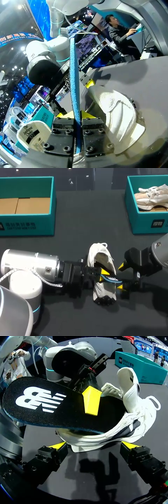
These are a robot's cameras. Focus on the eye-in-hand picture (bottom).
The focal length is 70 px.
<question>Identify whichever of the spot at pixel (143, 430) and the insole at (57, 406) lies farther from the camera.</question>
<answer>the spot at pixel (143, 430)</answer>
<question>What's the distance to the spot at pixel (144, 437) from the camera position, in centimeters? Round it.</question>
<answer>roughly 16 centimeters</answer>
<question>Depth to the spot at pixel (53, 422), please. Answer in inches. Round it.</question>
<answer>roughly 3 inches</answer>
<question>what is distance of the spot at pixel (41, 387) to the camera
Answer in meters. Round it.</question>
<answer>roughly 0.07 meters</answer>
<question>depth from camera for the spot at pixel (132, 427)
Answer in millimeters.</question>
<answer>roughly 125 millimeters</answer>
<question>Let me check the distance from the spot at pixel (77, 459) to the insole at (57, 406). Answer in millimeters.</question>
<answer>roughly 153 millimeters</answer>
